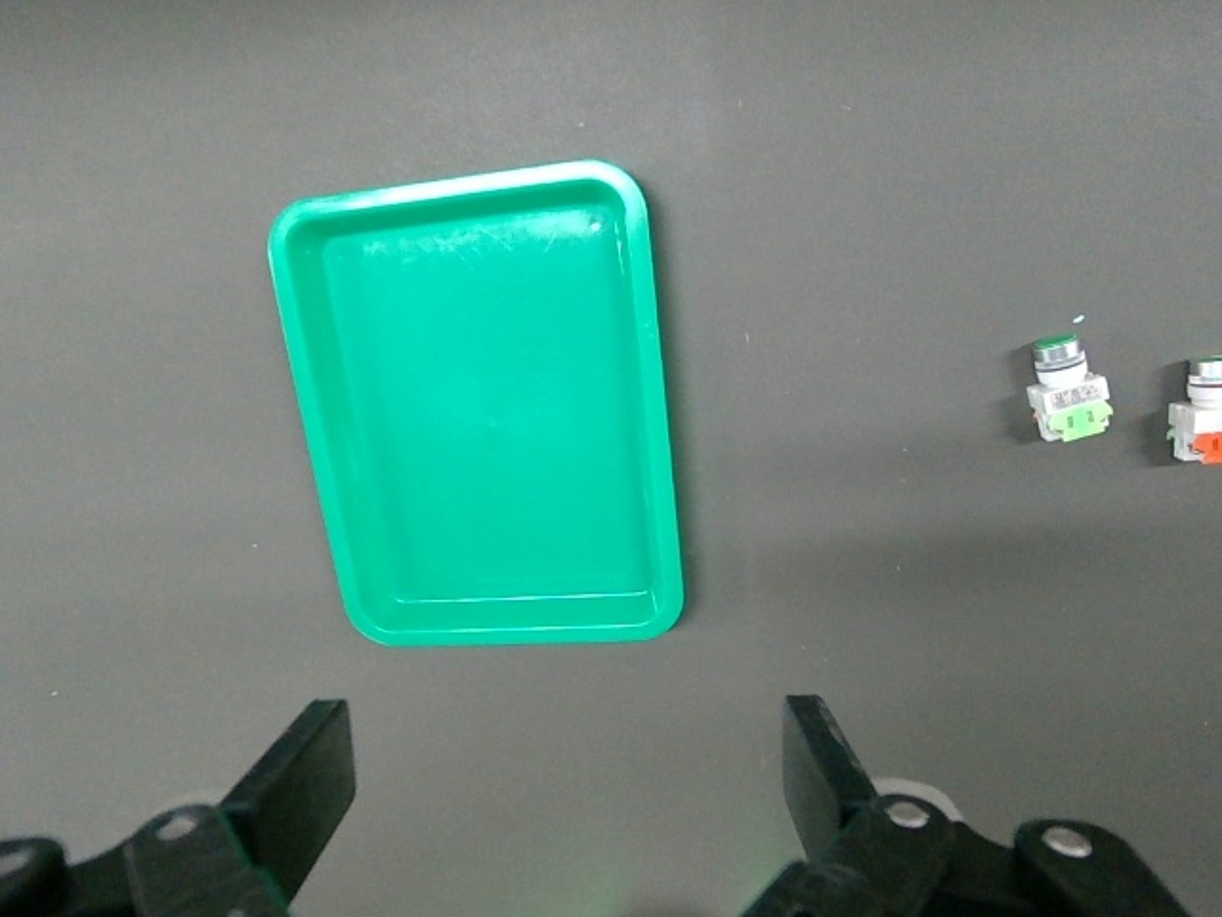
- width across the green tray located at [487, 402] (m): 0.264
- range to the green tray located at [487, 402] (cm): 54.0
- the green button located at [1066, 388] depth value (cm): 45.3
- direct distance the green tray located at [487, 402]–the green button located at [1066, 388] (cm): 38.1
